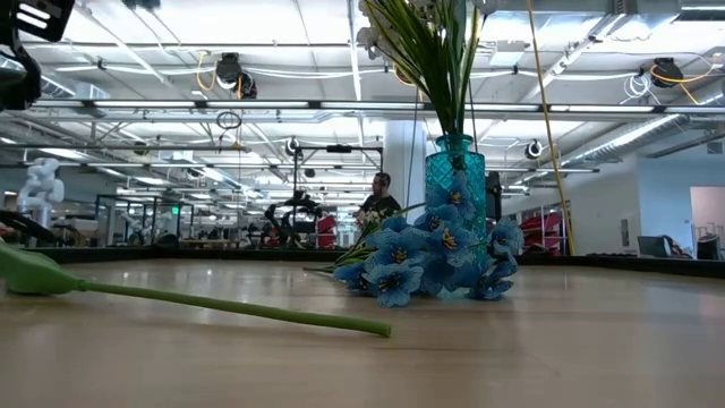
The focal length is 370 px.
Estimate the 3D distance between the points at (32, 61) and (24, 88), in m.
0.047
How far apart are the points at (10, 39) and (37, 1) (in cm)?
29.5
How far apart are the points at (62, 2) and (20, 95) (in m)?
0.322
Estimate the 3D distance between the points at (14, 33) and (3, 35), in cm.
1.2
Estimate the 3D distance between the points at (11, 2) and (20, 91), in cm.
30.0
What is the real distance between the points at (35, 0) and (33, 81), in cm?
32.9
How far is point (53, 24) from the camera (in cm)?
35.2
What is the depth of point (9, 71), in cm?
55.2
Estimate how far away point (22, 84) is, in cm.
55.0
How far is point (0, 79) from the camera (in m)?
0.526
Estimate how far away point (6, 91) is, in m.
0.529
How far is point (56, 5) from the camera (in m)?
0.340
